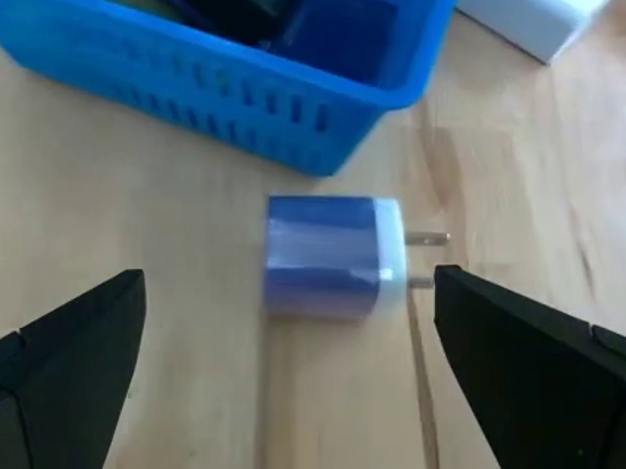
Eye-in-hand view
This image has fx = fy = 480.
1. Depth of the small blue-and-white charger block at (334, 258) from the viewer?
around 11.5 centimetres
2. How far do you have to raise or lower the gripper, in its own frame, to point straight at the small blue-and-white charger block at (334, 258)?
0.5 centimetres up
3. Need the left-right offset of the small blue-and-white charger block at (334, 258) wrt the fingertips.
0.9 centimetres right
